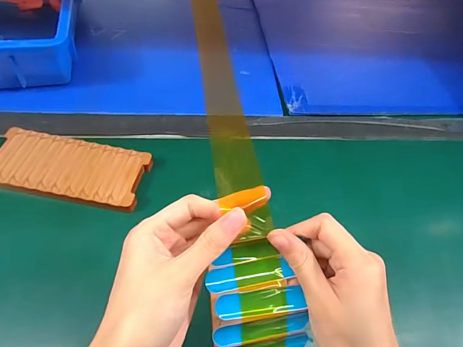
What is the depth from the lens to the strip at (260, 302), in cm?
20.4
